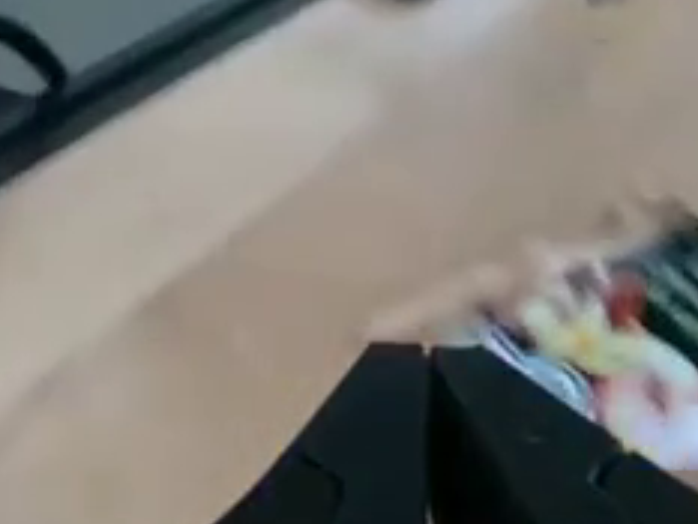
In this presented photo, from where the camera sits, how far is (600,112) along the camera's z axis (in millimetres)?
248

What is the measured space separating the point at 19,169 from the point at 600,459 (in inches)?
6.36

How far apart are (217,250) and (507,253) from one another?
61mm

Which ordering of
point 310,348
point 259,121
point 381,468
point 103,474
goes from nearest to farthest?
point 381,468, point 103,474, point 310,348, point 259,121

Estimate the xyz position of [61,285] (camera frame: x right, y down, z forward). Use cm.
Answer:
(-5.5, 0.4, 18.5)

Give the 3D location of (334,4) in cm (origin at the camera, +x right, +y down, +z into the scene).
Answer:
(-0.4, -7.2, 26.9)

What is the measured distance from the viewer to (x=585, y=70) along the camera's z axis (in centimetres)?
26.2

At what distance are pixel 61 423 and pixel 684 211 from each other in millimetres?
144

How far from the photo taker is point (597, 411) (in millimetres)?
172

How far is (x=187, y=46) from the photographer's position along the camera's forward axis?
24.5cm

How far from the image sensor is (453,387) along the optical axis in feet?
0.297

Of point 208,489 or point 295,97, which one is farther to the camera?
point 295,97

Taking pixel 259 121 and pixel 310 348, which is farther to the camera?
pixel 259 121

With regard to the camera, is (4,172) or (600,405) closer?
(600,405)

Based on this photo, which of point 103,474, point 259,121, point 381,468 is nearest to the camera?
point 381,468

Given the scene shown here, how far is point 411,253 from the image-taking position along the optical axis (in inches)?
8.04

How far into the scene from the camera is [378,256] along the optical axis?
20.2 centimetres

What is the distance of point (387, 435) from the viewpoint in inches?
3.14

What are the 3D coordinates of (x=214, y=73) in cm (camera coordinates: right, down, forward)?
(-3.4, -4.7, 24.0)

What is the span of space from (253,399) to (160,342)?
0.068 ft

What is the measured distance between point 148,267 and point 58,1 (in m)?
1.628

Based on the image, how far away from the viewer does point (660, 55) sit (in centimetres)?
27.2

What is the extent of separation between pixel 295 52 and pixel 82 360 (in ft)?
0.363
